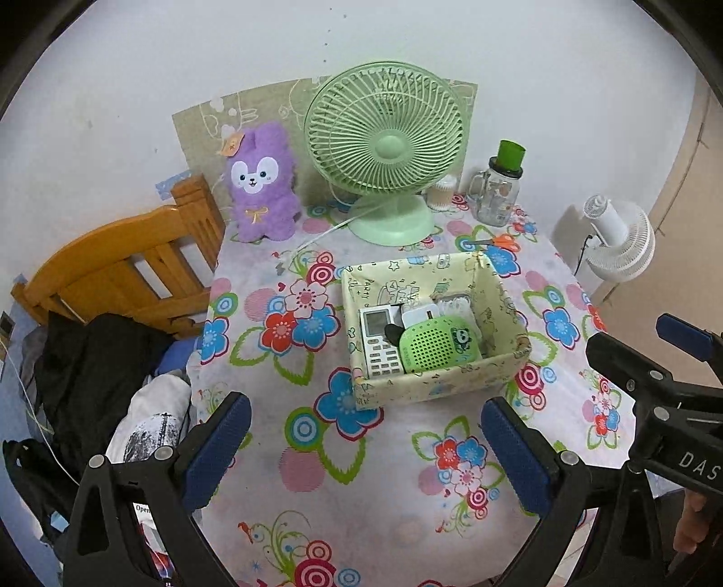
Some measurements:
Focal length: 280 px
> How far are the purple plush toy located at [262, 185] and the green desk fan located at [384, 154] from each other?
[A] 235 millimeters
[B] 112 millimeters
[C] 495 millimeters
[A]
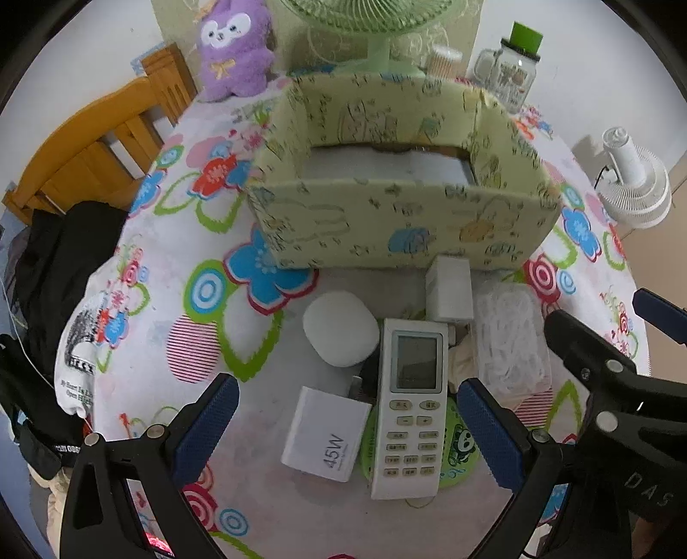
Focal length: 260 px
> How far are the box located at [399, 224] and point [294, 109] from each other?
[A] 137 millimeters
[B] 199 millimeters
[A]
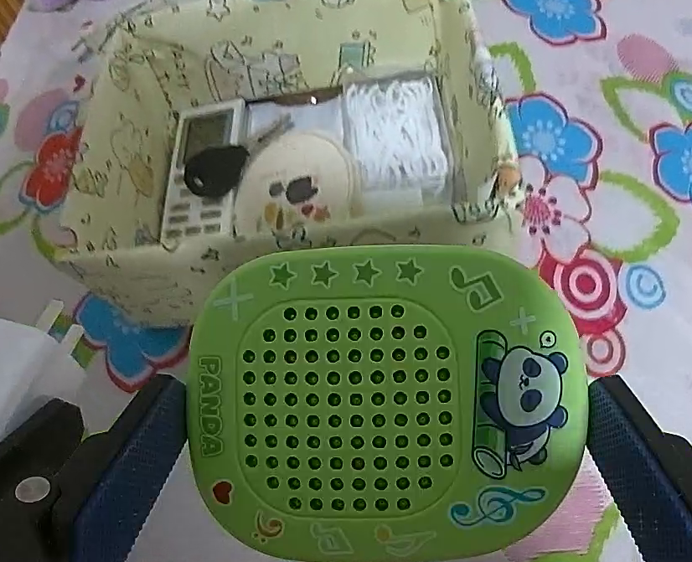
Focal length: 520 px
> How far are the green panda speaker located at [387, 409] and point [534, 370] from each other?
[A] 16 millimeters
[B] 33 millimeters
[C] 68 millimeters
[B]
